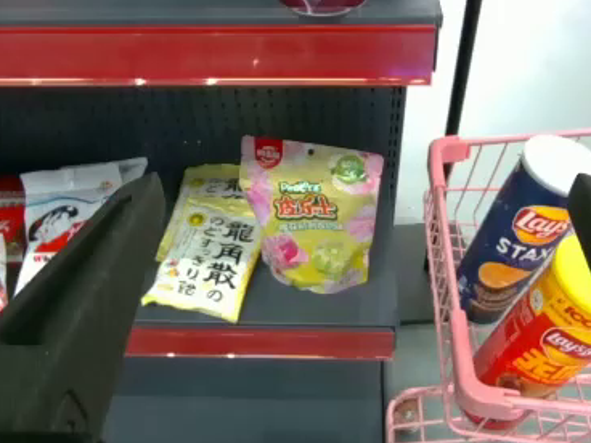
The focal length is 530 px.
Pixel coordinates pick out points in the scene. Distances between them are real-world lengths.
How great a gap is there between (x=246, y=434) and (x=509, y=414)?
0.709 meters

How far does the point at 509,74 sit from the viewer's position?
6.338 ft

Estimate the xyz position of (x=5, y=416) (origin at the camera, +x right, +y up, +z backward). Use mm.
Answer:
(-35, -24, -67)

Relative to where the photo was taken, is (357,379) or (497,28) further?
(497,28)

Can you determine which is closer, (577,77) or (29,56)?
(29,56)

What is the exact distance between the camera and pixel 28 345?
0.079m

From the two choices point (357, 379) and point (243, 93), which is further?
point (357, 379)

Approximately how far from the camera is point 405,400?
1.006m

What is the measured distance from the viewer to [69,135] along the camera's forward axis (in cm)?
85.5

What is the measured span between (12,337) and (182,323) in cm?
63.4

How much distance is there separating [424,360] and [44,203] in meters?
0.836

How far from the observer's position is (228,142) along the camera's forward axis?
0.836m

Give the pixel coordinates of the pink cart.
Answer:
(442, 268)

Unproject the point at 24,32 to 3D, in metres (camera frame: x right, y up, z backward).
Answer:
(-0.190, 0.133, -0.381)

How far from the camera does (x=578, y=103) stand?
1.816m

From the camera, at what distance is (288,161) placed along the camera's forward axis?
0.627m

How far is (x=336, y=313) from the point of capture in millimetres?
686

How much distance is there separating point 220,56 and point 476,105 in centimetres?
165.1
